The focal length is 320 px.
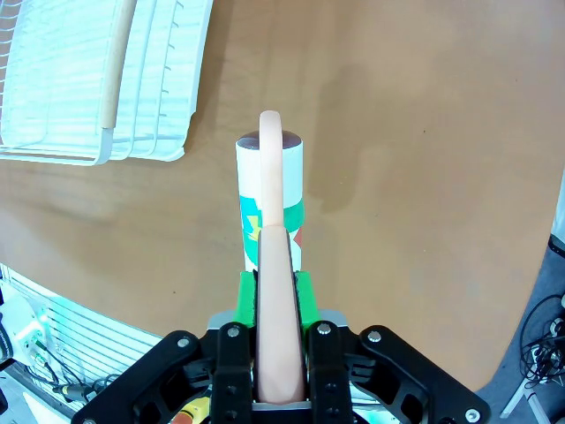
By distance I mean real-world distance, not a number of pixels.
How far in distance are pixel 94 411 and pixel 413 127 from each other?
1.102 ft

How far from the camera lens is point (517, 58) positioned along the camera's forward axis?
0.846 feet

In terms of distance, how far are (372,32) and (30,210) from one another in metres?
0.60

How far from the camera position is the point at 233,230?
0.36m

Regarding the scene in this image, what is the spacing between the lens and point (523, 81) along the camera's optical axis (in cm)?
26.2

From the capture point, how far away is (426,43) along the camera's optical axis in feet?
0.92

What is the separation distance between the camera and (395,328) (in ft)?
1.15

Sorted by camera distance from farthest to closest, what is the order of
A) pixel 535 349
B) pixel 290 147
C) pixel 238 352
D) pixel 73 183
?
pixel 535 349, pixel 73 183, pixel 290 147, pixel 238 352

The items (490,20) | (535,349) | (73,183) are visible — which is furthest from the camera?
(535,349)

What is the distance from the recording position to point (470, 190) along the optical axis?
303mm

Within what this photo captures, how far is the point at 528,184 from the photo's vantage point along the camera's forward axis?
0.28 meters

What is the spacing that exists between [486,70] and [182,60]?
0.33m

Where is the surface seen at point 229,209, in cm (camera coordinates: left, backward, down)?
(6.1, -36.1, -0.9)

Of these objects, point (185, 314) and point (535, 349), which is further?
point (535, 349)

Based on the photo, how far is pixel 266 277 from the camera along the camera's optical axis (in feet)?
0.45

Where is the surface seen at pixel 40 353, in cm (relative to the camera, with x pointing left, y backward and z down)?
(63.0, -59.9, 35.2)

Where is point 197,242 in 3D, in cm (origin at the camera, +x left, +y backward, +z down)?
(10.5, -37.9, 3.0)

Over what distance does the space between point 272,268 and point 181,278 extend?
0.947ft

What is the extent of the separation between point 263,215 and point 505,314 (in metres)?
0.35

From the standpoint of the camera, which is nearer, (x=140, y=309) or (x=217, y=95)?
(x=217, y=95)

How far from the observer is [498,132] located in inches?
11.13

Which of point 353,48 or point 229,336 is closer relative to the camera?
point 229,336
